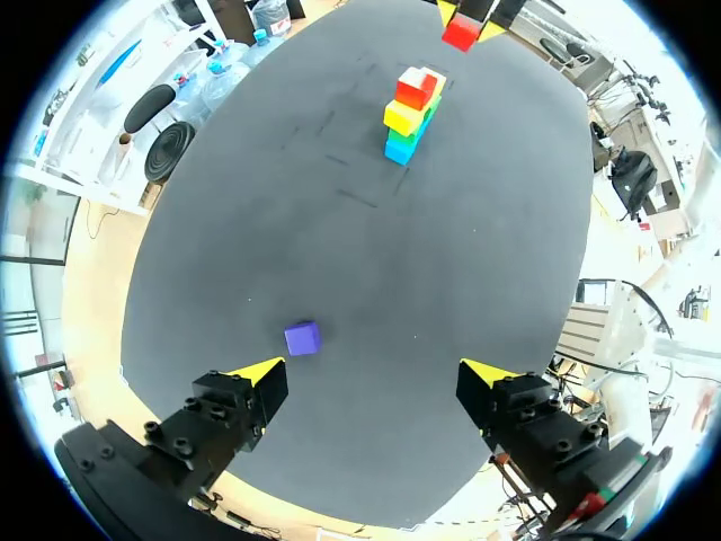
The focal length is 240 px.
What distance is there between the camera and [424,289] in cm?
27.3

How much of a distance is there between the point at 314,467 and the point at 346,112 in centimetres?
51.4

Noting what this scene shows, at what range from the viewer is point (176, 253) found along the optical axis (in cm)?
25.7

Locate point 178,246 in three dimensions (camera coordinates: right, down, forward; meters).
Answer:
(-0.279, -0.042, 0.258)

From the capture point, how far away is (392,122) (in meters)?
0.203

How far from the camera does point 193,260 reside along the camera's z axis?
25.9 cm

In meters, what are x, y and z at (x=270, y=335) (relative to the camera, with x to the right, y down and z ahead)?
(-0.121, 0.072, 0.263)

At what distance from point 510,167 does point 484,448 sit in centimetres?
43.6

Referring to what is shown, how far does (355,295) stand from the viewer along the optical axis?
0.269 meters

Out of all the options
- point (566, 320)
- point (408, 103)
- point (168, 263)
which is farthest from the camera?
point (566, 320)

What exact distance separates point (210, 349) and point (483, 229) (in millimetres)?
398

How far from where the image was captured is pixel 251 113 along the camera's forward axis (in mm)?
268

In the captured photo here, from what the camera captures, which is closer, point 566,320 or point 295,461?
point 295,461

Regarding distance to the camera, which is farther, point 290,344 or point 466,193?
point 466,193

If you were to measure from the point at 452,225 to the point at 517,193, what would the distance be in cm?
12.7

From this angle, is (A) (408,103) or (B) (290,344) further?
(B) (290,344)

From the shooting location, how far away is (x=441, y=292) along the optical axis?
274 mm

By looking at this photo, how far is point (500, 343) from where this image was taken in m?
0.275

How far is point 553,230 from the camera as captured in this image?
0.284m

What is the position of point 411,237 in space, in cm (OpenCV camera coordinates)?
(4.8, -4.5, 27.4)

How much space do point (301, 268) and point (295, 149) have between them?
0.524 feet

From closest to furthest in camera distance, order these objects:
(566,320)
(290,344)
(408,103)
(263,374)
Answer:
(263,374) → (408,103) → (290,344) → (566,320)

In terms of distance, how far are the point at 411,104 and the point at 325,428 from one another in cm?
38.7
